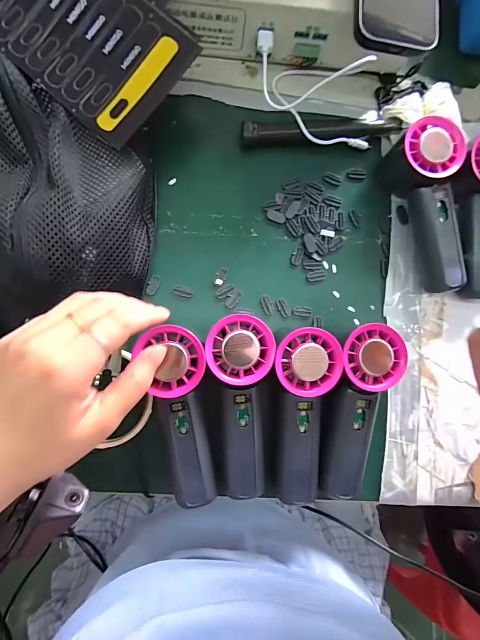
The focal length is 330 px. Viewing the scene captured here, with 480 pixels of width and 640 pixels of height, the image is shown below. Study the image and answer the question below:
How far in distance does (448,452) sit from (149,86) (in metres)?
0.44

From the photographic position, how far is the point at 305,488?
0.946 ft

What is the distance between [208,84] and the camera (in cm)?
32.9

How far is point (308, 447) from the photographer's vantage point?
286mm

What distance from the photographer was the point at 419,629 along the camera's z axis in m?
1.02

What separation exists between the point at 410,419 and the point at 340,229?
20.6cm

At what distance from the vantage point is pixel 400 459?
1.085ft

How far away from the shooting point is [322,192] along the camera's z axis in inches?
13.33

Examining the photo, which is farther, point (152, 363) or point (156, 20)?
point (156, 20)

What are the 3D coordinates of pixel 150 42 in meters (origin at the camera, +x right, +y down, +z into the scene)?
(-0.074, -0.228, 0.271)

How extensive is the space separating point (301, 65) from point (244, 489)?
16.15 inches

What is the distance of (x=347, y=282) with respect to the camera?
338 millimetres

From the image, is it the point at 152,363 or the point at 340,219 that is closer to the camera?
the point at 152,363

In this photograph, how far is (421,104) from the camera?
1.092ft

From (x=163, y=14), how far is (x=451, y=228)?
313mm

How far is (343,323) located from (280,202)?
0.452ft

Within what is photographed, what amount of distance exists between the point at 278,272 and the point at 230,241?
57 millimetres

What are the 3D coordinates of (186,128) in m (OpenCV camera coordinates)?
(-0.054, -0.191, 0.329)

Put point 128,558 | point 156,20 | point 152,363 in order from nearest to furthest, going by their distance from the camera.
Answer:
point 152,363
point 156,20
point 128,558

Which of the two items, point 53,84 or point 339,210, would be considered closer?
point 53,84

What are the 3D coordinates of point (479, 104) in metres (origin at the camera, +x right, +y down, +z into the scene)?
(0.254, -0.229, 0.349)

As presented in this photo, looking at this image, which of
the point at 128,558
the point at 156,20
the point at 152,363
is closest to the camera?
the point at 152,363

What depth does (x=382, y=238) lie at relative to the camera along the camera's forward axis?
0.34 meters
